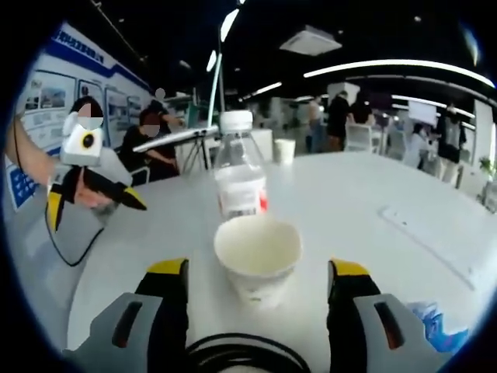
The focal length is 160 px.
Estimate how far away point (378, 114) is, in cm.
234.2
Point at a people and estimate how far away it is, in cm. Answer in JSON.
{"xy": [338, 110], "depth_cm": 267.3}
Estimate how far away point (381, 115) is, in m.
2.27
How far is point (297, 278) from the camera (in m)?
0.17
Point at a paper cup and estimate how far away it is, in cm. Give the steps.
Location: (285, 147)
Opposite edges: (285, 139), (285, 163)
Span in pixels = 163 - 139 = 24 px
Real span ~ 8.6 cm
Depth = focal length * real span / span in pixels = 160 * 8.6 / 24 = 57.3 cm
